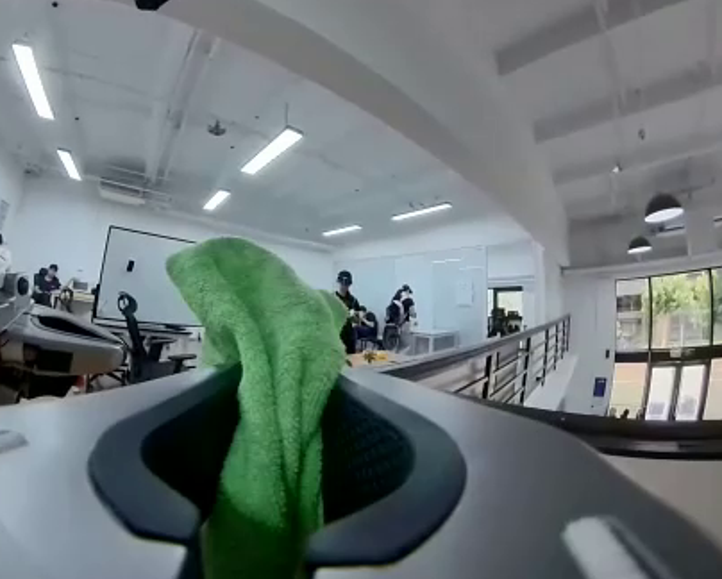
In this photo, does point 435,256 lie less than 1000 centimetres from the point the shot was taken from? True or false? True.
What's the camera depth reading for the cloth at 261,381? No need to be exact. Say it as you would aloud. Nine centimetres.
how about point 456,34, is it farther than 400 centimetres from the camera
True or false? False.
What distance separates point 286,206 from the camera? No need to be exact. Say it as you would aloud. Five hundred sixty-one centimetres.
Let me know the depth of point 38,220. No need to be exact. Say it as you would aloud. Two hundred eighty-two centimetres.
